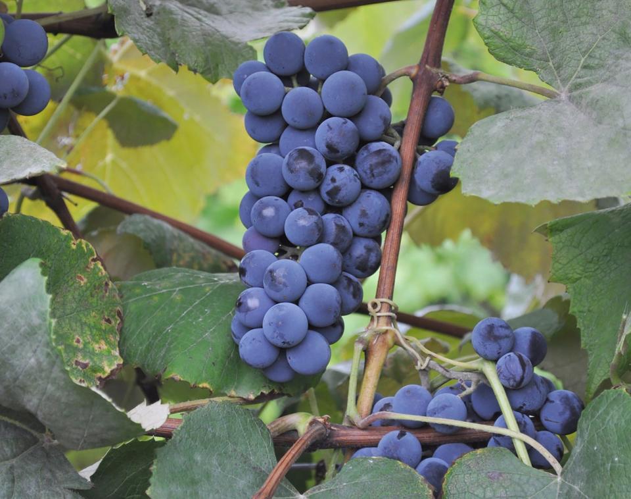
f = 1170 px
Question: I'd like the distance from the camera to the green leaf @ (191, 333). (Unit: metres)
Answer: 0.476 meters.

